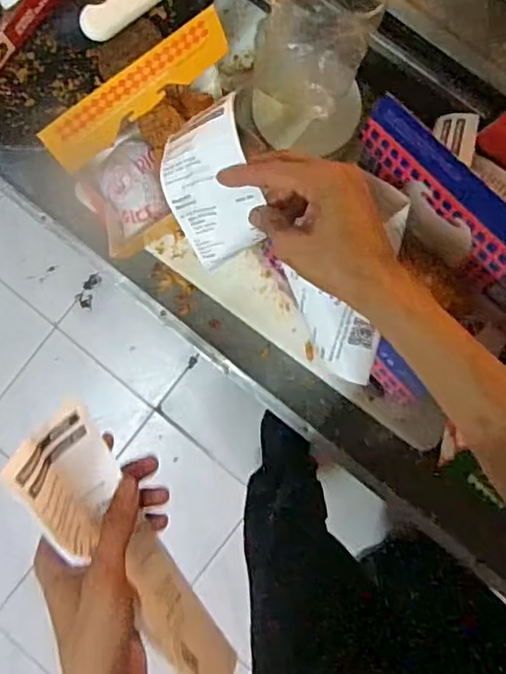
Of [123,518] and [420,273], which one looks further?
[420,273]

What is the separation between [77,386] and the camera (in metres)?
1.39

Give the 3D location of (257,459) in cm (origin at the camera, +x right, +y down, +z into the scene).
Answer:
(0.0, 25.3, 142.6)

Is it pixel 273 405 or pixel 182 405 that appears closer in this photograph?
pixel 273 405

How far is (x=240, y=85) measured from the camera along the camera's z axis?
567mm

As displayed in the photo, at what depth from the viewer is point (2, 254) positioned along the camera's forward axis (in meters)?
1.35

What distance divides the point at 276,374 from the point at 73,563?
0.980 feet

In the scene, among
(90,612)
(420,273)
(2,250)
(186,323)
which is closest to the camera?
(90,612)

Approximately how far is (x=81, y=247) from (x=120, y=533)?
1.039 ft

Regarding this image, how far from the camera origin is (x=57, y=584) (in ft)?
1.33

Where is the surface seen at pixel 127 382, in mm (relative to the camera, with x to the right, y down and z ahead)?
(-285, 96, 1405)

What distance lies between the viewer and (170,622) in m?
0.48

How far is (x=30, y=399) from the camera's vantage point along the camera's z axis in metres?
1.38

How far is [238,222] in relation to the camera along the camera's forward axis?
490 millimetres

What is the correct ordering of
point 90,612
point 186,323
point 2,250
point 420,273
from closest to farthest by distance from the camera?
1. point 90,612
2. point 420,273
3. point 186,323
4. point 2,250

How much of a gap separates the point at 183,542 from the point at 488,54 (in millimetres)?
1185

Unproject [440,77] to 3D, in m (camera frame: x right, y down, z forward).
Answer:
(0.158, -0.220, 0.518)

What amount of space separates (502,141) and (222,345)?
318 mm

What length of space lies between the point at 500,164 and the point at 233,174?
233 mm

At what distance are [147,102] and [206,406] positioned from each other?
3.293 ft

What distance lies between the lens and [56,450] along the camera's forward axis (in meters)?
0.42

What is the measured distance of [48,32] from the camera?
565mm

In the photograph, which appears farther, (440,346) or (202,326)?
(202,326)
